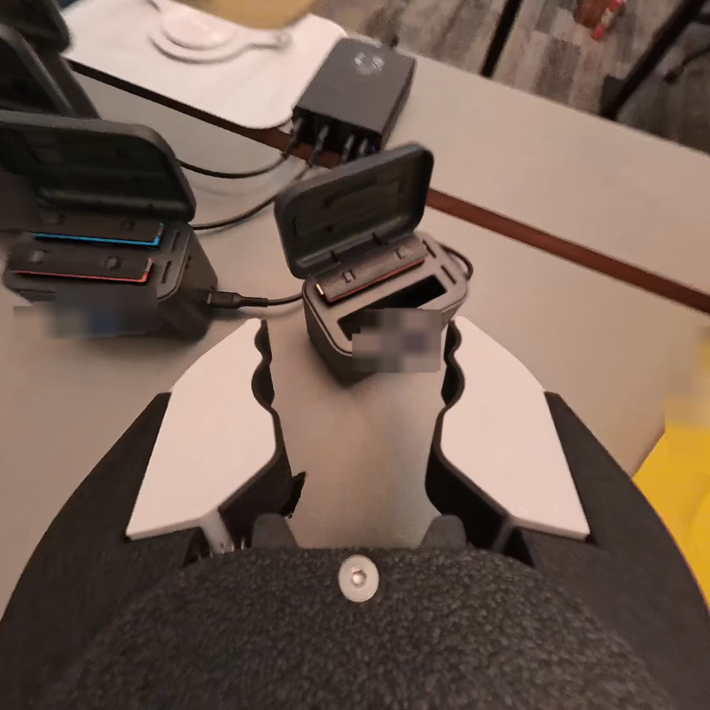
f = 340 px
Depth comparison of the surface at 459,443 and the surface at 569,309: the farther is the surface at 569,309.
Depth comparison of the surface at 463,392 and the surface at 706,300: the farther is the surface at 706,300.
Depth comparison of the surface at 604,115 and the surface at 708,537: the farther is the surface at 604,115.
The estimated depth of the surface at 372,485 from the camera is 17.8 cm.
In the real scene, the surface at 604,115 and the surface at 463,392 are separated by 194.0 cm, point to point.
